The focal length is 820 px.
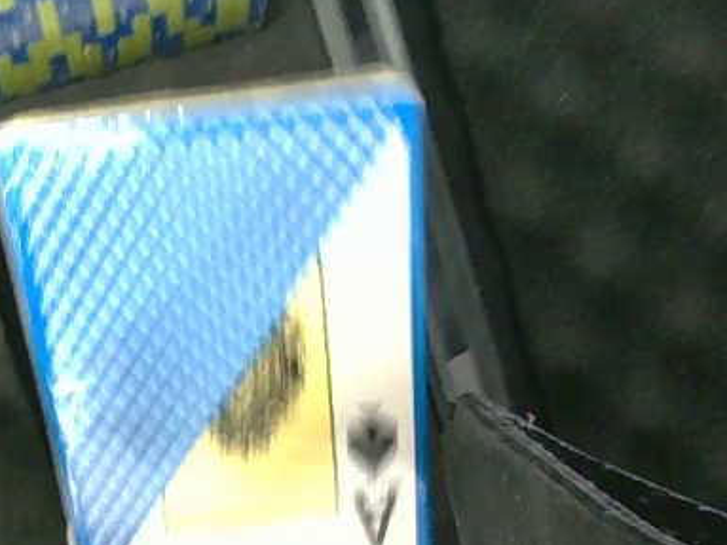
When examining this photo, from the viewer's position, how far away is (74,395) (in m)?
0.125

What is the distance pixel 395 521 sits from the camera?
14.2 centimetres

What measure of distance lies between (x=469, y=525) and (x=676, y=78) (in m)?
0.093

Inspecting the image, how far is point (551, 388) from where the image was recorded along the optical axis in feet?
0.614

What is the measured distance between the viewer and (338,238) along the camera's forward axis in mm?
130

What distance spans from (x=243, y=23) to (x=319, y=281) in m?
0.060

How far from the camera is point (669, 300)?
0.177 metres

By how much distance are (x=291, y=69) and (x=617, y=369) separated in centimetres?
9.2

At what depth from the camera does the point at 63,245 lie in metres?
0.120

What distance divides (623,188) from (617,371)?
0.038 meters

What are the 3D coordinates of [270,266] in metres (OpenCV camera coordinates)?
(-0.015, -0.001, 0.128)

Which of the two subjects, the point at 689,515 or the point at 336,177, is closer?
the point at 689,515

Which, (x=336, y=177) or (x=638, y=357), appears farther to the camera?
(x=638, y=357)

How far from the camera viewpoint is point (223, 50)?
0.163m

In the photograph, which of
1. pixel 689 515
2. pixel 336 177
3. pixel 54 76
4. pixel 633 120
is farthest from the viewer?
pixel 633 120

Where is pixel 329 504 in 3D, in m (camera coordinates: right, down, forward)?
(-0.006, 0.039, 0.139)

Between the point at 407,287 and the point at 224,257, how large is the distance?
3.0cm

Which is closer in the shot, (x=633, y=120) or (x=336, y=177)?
(x=336, y=177)

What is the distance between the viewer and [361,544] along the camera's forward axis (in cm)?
14.1

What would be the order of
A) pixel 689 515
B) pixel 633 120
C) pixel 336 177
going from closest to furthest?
pixel 689 515
pixel 336 177
pixel 633 120

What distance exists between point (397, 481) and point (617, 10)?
10.0 cm

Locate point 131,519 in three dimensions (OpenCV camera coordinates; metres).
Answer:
(-0.039, 0.042, 0.132)

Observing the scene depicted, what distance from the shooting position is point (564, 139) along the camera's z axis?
0.177 metres
